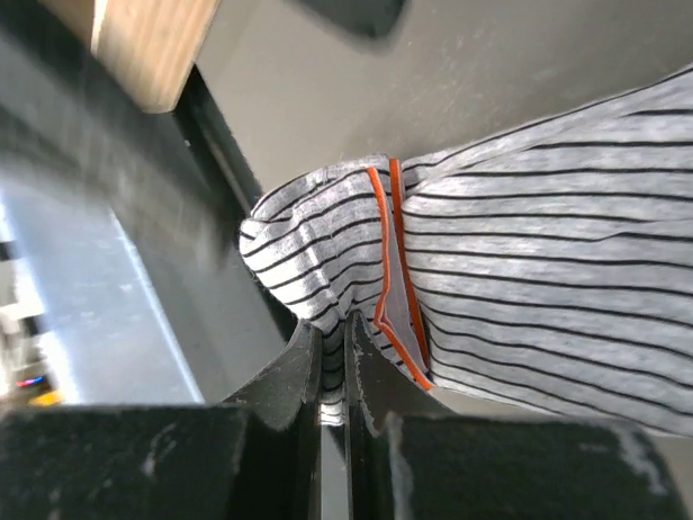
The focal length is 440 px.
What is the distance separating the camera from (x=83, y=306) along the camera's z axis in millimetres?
449

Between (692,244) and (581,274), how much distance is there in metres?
0.022

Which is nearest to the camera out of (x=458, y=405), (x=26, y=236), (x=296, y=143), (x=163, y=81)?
(x=458, y=405)

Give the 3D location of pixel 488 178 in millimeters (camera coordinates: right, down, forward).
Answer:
(38, -22, 118)

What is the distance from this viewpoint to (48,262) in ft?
1.659

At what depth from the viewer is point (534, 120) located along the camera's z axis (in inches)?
4.79

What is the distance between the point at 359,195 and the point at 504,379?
66 millimetres

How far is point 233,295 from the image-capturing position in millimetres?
252

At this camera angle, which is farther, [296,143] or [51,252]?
[51,252]

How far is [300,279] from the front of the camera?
0.399ft

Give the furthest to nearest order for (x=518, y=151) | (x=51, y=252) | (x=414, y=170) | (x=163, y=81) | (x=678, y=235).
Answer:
(x=51, y=252) → (x=163, y=81) → (x=414, y=170) → (x=518, y=151) → (x=678, y=235)

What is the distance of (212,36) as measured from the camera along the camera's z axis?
0.216m

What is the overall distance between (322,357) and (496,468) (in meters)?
0.073

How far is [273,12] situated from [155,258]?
0.616 ft

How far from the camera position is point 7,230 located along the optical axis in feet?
2.022

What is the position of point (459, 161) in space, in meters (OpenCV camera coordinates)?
(0.033, -0.028, 0.127)

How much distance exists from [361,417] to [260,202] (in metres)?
0.084

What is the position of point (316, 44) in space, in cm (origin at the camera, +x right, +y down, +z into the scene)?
(-1.2, -8.4, 17.2)

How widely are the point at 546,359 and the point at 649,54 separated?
0.077 meters

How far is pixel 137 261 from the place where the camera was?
0.329m

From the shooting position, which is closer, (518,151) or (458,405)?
(518,151)

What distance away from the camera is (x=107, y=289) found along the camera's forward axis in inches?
15.25

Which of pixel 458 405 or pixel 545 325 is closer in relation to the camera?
pixel 545 325
